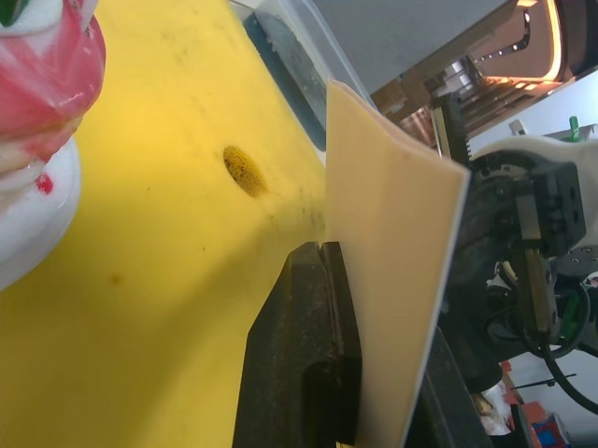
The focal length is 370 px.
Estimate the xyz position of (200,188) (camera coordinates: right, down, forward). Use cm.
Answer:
(-5.5, -2.0, 20.3)

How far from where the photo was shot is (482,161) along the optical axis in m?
0.17

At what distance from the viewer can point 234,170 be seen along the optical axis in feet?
0.78

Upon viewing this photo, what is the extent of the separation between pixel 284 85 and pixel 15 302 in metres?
0.33

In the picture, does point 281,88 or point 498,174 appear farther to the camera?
point 281,88

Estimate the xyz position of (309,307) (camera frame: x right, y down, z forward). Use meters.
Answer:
(0.002, 0.015, 0.065)

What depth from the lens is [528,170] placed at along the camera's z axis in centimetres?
15.6

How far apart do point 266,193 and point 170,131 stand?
0.08 metres

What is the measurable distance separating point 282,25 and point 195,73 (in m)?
0.23

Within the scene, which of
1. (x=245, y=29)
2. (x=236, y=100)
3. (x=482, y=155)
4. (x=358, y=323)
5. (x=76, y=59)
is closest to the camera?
(x=358, y=323)

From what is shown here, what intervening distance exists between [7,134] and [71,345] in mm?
74

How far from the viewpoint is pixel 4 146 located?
0.08 m

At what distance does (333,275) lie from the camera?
70 millimetres

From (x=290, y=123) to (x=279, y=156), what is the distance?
6.7 cm

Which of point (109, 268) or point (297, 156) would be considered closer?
point (109, 268)

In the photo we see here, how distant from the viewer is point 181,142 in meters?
0.21

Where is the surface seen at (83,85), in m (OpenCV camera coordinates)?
(-0.053, -0.034, 0.090)

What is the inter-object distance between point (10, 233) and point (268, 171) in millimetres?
181

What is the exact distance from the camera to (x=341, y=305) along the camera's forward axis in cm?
6.5

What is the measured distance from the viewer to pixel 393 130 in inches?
2.35

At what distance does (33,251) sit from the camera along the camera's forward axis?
4.51 inches

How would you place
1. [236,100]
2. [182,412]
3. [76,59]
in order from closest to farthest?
[76,59] < [182,412] < [236,100]

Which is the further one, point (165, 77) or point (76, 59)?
point (165, 77)
